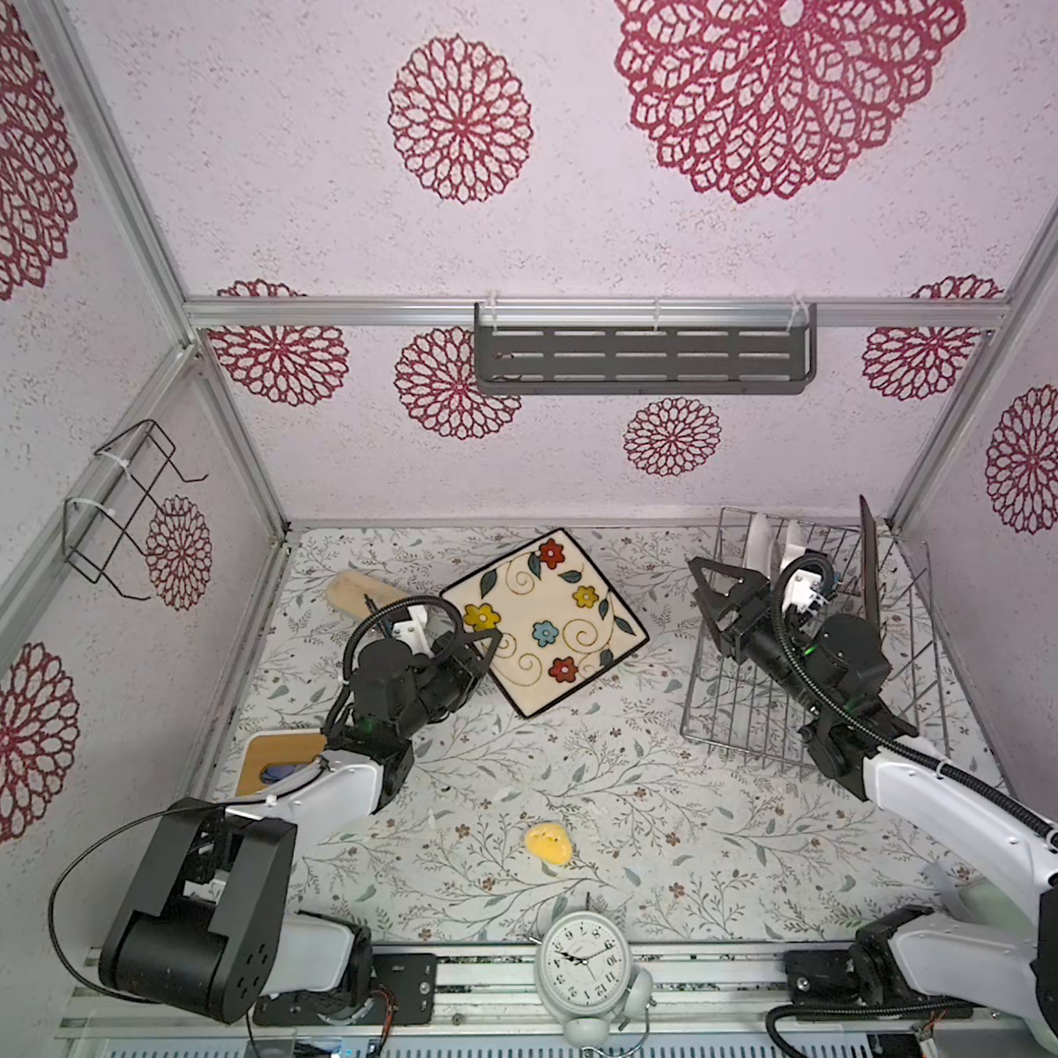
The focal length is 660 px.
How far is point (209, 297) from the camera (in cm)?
92.9
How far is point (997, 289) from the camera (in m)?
0.947
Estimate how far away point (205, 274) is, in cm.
90.7
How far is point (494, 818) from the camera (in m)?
0.890
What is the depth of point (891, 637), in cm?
107.6
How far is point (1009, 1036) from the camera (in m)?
0.740
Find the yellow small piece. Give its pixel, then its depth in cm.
(548, 840), 84.3 cm
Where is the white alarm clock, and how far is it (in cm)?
(584, 969), 73.4 cm
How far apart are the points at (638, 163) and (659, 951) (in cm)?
96.3
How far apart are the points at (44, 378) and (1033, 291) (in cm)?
124.2
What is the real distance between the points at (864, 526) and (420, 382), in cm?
71.5
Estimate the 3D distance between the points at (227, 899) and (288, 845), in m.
0.048
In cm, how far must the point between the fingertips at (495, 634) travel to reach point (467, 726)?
19.1
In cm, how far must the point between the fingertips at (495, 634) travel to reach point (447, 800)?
24.5
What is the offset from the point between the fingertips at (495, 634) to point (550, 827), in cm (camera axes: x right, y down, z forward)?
7.2, 25.3, -0.5
